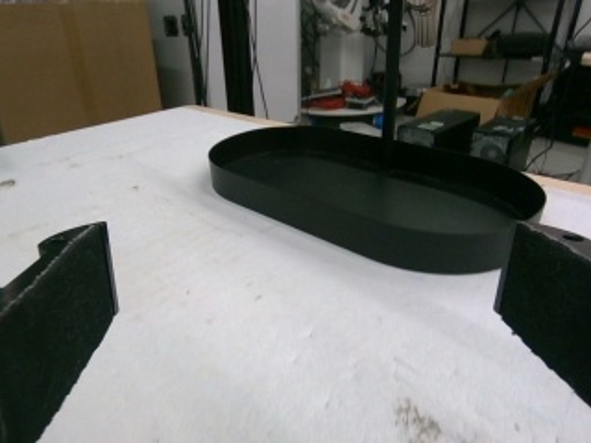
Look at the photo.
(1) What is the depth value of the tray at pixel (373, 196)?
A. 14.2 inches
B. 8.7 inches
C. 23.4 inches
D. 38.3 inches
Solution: A
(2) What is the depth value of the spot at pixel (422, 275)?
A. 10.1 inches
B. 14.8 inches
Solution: A
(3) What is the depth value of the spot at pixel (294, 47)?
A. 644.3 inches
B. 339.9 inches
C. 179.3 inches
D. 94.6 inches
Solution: D
